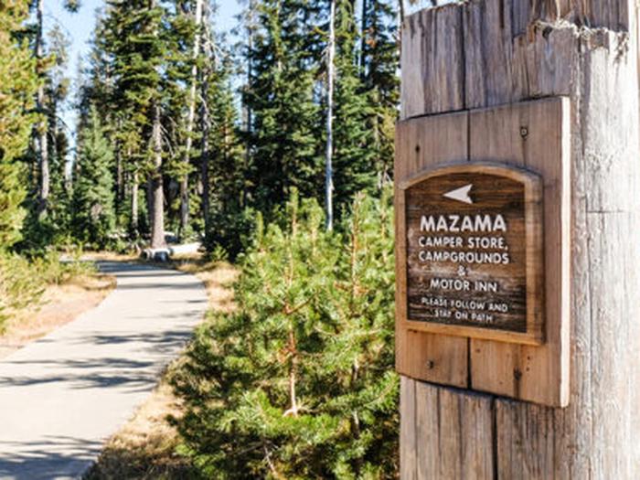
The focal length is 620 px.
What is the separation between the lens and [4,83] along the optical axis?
41.9 ft

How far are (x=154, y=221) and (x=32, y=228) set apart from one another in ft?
22.3

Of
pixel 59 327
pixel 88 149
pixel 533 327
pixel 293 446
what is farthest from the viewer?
pixel 88 149

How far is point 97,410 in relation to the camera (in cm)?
691

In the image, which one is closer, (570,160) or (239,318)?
(570,160)

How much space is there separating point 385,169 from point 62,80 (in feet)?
78.1

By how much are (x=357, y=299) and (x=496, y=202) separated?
2503 mm

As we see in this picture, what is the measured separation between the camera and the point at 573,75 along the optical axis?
1.38 meters

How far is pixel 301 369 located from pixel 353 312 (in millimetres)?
484

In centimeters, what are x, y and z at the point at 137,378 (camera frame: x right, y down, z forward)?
(-242, 183, 821)

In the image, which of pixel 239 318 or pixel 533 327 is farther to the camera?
pixel 239 318

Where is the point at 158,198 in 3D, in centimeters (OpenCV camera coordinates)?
(-672, -171, 2573)

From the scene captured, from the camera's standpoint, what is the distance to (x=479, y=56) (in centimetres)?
148

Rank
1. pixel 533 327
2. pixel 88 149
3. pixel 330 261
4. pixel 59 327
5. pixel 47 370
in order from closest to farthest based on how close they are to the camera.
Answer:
1. pixel 533 327
2. pixel 330 261
3. pixel 47 370
4. pixel 59 327
5. pixel 88 149

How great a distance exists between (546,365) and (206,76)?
29620mm

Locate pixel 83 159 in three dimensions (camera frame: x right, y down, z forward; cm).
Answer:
(-1433, -488, 3747)

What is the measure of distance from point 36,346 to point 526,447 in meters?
10.5

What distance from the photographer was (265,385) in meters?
3.89

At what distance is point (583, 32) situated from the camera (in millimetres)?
1371

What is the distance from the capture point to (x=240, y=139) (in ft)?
83.8

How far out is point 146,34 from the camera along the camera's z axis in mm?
24125

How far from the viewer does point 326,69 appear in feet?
73.4

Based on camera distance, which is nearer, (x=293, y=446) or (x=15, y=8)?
(x=293, y=446)
